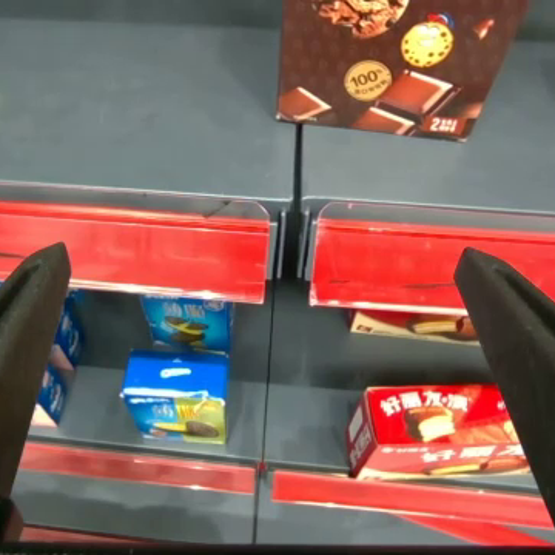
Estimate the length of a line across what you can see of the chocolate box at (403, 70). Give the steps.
Physical size ≈ 9.1 cm
Edges: (279, 70), (500, 70)
Size in pixels = 500 − 279 = 221 px
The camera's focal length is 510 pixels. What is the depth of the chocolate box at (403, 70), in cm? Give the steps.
Depth = focal length × physical size ÷ size in pixels = 510 × 9.1 ÷ 221 = 21.0 cm
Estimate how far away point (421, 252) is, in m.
0.22
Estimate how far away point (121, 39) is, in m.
0.30
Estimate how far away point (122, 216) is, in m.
0.22
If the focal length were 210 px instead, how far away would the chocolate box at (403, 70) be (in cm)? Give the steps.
Depth = focal length × physical size ÷ size in pixels = 210 × 9.1 ÷ 221 = 8.6 cm
